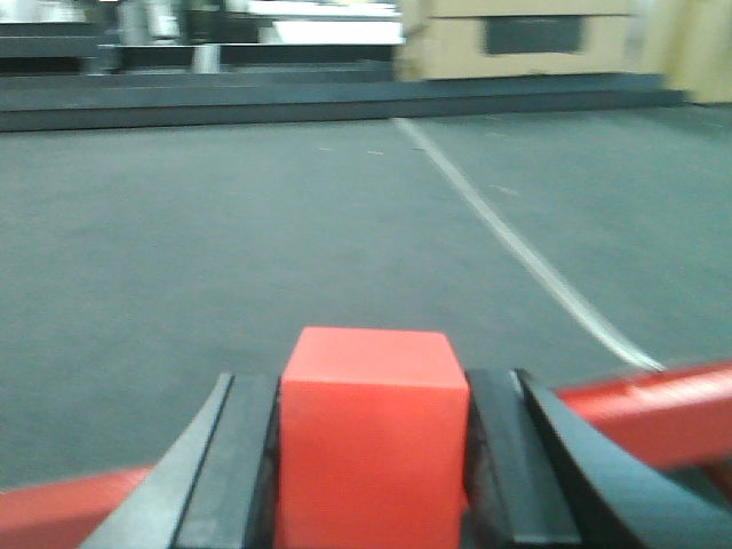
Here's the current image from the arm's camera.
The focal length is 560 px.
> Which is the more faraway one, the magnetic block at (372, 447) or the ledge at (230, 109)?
the ledge
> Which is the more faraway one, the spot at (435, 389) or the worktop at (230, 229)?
the worktop at (230, 229)
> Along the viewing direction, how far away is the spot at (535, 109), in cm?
around 139 cm
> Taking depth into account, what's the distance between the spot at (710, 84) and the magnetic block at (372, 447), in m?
around 1.60 m
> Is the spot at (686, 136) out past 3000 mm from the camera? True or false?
false
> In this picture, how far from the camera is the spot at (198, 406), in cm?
around 52 cm
